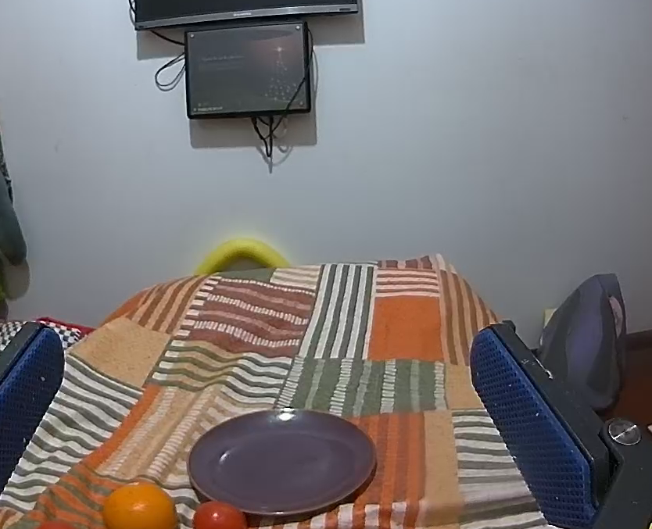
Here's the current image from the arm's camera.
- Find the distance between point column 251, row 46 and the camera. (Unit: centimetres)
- 136.0 cm
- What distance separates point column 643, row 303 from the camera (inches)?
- 67.5 in
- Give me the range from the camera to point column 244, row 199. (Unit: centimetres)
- 158.0 cm
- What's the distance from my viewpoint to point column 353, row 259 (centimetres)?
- 163.9 cm
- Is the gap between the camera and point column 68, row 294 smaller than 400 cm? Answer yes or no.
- yes
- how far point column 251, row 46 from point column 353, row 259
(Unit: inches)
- 30.4 in
